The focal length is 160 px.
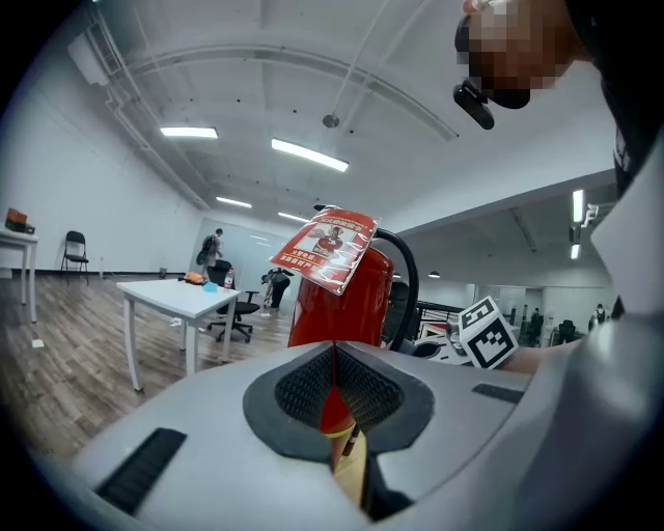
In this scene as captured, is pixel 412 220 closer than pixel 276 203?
Yes

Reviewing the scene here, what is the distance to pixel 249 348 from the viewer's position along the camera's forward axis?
1.743 metres

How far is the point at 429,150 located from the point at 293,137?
2.650 meters

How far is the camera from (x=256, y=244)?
5.463 metres

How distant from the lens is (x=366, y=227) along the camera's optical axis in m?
0.195

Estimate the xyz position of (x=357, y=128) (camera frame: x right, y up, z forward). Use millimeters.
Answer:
(430, 2439, 2241)

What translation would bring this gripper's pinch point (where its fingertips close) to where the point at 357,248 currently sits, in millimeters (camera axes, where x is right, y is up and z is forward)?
(19, 72, 63)

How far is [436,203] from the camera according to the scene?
1973mm

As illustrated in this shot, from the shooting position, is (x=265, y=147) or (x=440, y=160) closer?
(x=440, y=160)

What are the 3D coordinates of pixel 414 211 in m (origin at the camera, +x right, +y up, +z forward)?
(1.387, 0.925, 2.423)

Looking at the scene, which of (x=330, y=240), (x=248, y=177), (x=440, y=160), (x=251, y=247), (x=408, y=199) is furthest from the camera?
(x=251, y=247)

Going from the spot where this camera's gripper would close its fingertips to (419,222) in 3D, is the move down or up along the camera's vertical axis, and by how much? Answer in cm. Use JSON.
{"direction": "up", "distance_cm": 73.2}

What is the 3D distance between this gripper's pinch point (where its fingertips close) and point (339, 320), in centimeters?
6.6

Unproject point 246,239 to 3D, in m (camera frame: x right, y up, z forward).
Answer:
(-3.225, 0.970, 5.354)

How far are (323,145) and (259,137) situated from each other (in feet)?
4.680

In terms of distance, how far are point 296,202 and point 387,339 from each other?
556.4 centimetres

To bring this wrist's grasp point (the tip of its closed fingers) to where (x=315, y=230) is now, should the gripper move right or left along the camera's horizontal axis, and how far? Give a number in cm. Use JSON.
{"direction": "left", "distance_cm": 3.0}

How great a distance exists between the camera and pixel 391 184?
3.272 metres

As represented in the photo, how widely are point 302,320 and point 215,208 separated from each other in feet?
23.059

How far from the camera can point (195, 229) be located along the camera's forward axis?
4802 millimetres

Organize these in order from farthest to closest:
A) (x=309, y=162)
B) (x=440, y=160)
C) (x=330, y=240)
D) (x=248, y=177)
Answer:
(x=248, y=177) > (x=309, y=162) > (x=440, y=160) > (x=330, y=240)

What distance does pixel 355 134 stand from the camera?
239.1 centimetres

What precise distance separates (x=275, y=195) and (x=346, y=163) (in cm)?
378.4

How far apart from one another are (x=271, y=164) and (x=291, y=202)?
199.1cm

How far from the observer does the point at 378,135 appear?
2290 mm

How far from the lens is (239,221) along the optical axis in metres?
5.330
